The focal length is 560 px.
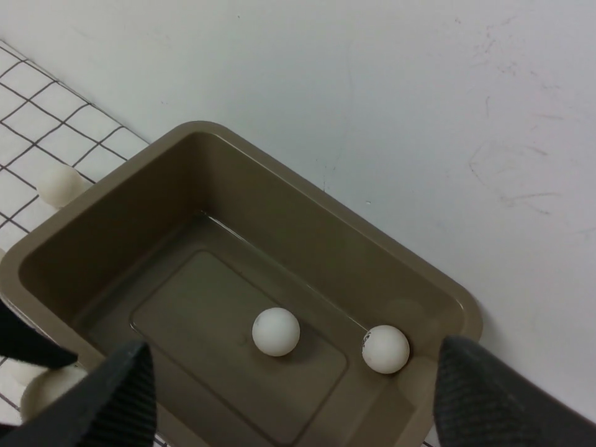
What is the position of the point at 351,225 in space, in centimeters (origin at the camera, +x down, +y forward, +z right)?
(0.1, 46.9, 4.4)

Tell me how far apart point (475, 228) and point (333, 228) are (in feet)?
0.387

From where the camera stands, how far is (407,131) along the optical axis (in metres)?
0.396

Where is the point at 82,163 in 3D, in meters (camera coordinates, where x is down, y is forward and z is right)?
(-0.061, 0.571, -0.221)

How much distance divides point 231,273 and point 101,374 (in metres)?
0.430

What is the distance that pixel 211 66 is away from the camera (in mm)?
474

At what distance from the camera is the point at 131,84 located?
0.557m

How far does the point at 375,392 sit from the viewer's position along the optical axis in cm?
48.1

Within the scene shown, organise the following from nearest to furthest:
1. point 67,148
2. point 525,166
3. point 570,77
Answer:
point 570,77 → point 525,166 → point 67,148

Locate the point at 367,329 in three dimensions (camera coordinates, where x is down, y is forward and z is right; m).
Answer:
(0.097, 0.516, 0.064)

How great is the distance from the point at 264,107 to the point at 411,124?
0.431ft

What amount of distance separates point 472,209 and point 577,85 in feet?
0.385

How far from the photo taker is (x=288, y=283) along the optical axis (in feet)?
1.740

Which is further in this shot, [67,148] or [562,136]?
[67,148]

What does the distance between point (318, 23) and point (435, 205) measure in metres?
0.155

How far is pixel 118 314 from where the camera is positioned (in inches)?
18.95

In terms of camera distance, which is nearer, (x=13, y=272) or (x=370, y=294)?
(x=13, y=272)

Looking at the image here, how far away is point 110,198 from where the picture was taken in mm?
448

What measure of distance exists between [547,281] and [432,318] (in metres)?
0.097

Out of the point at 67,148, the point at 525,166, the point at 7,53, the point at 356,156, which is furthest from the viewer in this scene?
the point at 7,53

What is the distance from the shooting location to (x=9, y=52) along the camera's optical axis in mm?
648

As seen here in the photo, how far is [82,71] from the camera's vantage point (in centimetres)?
59.7

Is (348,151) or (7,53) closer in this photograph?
(348,151)
